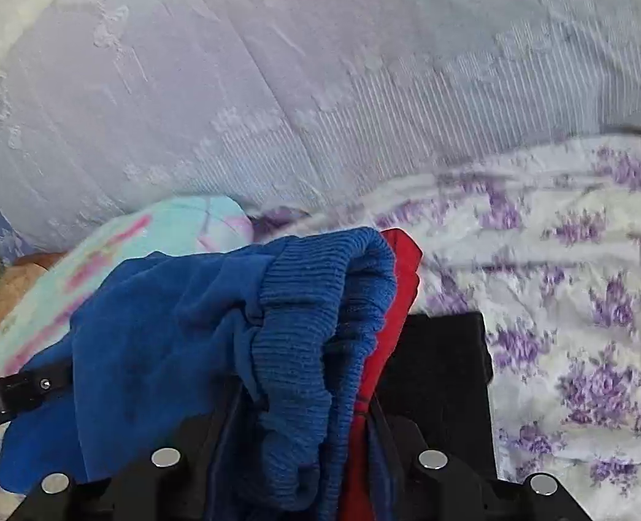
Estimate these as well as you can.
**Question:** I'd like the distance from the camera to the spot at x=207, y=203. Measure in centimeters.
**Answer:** Around 53.8 cm.

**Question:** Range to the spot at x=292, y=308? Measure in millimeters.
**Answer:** Around 97 mm.

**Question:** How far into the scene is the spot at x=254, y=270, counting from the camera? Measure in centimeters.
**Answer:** Around 10.7 cm.

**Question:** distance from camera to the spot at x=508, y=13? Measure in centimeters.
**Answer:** Around 24.8 cm.

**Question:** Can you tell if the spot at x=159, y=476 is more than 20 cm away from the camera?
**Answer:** No.

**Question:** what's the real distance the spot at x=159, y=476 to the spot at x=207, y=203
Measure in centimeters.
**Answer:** Around 51.1 cm.

